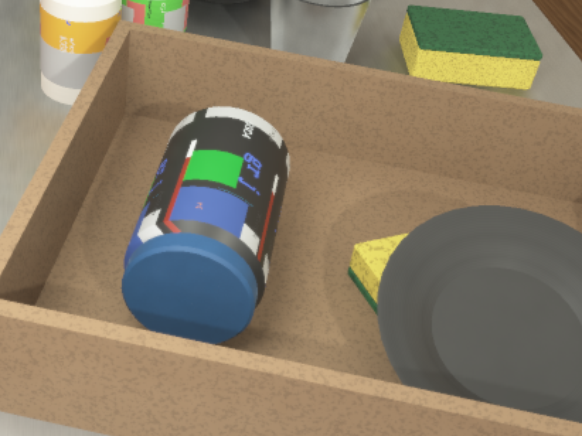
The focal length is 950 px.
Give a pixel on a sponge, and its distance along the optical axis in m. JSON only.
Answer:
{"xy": [469, 47], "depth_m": 0.811}

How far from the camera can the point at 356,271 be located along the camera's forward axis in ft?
1.989

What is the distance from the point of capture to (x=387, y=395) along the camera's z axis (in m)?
0.450

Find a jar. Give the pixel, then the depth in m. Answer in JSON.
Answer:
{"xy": [208, 227], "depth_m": 0.509}

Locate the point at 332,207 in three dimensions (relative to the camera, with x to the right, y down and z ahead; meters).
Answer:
(0.028, -0.007, 0.669)

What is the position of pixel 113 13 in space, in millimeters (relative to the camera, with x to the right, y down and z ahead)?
(-129, -150, 687)

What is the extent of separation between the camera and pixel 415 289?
0.562m

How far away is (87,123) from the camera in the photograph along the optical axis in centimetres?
59.4

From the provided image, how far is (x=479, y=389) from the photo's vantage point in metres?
0.539

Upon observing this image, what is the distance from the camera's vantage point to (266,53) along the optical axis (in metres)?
0.675

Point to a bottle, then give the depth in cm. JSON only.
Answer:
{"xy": [75, 14], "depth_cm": 67.0}

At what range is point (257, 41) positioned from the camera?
83.6 cm

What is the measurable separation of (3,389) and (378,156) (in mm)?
344

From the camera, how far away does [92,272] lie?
0.580 metres

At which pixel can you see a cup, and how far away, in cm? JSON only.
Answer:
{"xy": [315, 20], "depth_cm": 74.4}
